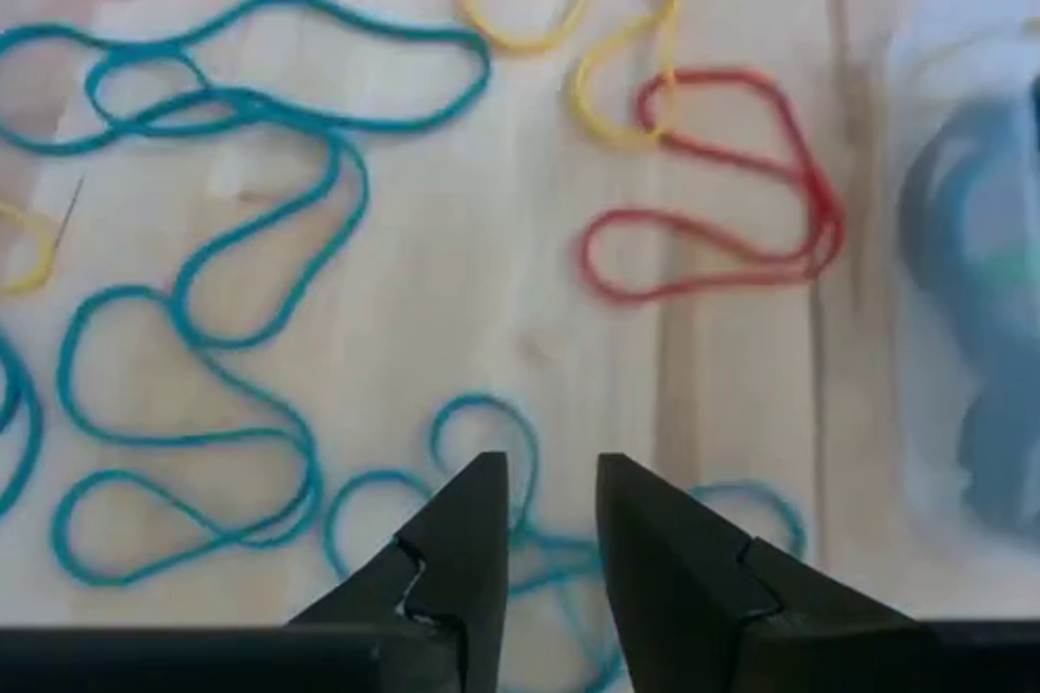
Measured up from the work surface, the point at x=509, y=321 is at zero centimetres.
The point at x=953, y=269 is two centimetres above the work surface.
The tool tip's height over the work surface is six centimetres.
